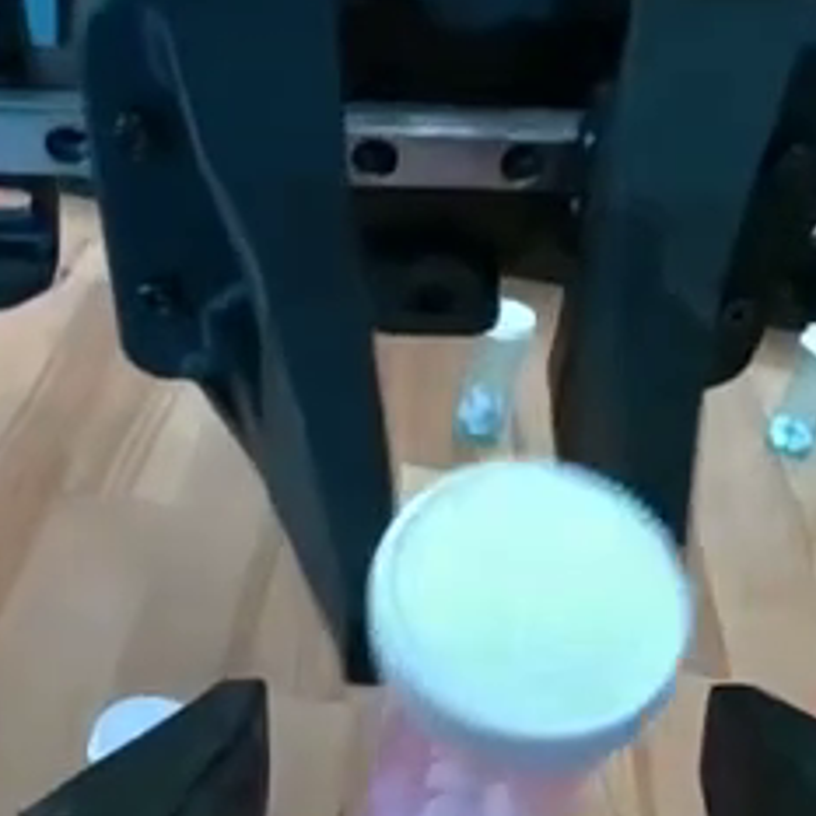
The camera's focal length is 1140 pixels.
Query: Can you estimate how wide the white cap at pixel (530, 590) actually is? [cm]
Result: Approximately 2.5 centimetres.
